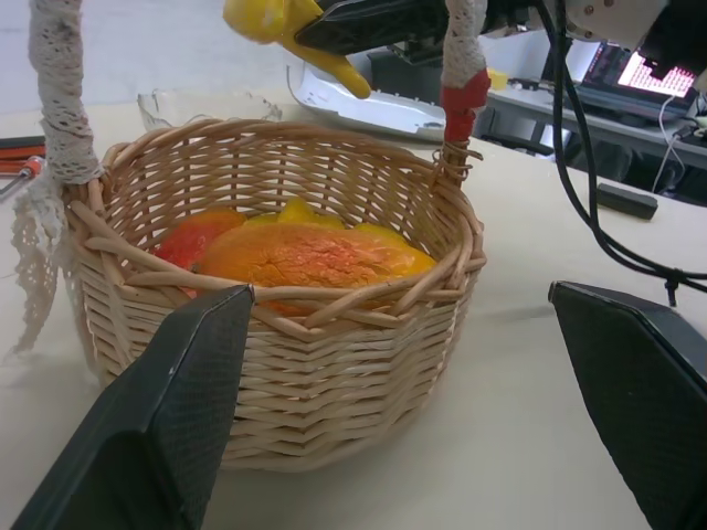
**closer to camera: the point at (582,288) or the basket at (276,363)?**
The point at (582,288) is closer.

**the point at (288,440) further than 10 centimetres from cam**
yes

